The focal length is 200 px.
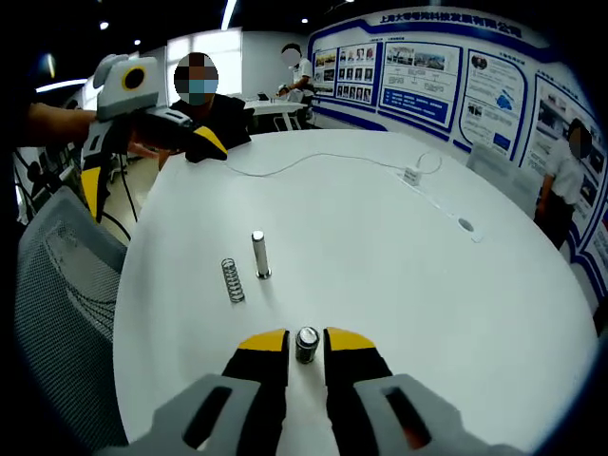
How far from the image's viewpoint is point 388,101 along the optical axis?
6.874ft

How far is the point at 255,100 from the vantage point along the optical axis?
2.68m

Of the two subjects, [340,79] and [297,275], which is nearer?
[297,275]

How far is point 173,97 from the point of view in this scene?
2.78 metres

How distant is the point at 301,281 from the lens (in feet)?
0.70

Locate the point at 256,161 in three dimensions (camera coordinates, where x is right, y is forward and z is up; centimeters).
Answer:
(-12.4, 46.2, 18.1)

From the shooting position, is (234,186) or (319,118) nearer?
(234,186)

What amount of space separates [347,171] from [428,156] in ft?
1.61

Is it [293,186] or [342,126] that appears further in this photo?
[342,126]

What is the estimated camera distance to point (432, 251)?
0.26m

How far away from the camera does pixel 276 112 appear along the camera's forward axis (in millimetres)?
1817

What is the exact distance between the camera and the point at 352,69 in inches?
92.98

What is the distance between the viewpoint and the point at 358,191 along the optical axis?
0.37 metres

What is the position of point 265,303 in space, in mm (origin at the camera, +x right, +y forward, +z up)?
(-42, 190, -69)

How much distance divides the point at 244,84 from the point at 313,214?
4541mm

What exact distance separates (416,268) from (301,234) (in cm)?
16.1

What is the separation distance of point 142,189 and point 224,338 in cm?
291.9
